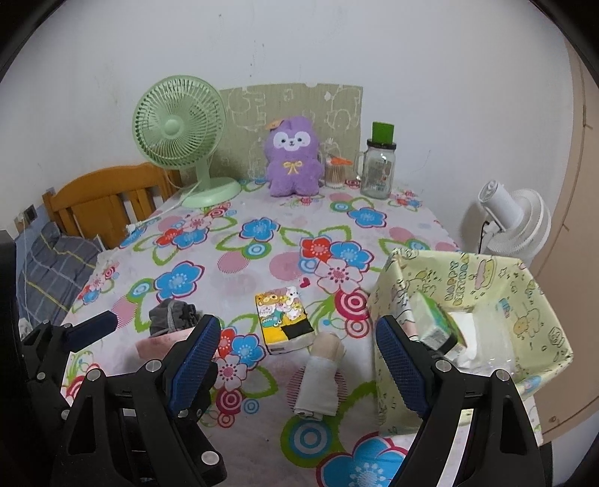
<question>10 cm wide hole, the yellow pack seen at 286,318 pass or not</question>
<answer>Yes.</answer>
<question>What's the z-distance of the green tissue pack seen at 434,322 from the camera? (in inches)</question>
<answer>About 7 in.</answer>
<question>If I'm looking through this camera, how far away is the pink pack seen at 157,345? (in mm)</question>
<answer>About 200 mm.</answer>
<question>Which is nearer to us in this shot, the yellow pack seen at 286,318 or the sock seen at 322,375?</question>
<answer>The sock.</answer>
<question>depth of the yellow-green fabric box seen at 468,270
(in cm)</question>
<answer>About 20 cm.</answer>
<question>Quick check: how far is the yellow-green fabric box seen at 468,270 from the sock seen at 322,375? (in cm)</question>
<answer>About 19 cm.</answer>
